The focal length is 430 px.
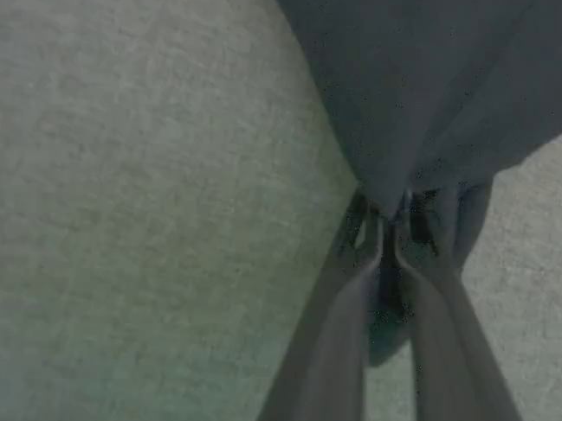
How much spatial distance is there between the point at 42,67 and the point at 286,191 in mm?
70

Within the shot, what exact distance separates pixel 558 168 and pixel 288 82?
0.310 feet

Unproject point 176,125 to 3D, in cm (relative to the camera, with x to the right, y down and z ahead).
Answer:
(-2.8, -2.4, 12.3)

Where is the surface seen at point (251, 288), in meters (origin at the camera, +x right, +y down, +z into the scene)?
(-0.008, 0.021, 0.126)

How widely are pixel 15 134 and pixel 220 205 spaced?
5.3 cm

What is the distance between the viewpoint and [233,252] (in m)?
0.12

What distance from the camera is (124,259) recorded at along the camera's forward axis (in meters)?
0.12

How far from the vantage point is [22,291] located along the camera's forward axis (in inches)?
4.84

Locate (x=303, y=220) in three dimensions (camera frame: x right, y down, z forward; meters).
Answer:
(0.006, 0.002, 0.126)

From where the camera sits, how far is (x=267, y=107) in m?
0.12

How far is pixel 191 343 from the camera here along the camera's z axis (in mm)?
127

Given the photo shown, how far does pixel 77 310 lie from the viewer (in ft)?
0.41

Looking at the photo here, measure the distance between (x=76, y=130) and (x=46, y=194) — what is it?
0.02 metres

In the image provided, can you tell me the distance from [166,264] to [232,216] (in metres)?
0.02

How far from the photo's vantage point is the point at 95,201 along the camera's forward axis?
0.402 ft

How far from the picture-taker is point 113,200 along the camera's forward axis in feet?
0.40

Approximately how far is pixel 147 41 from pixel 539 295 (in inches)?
5.60

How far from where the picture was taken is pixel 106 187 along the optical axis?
122 millimetres
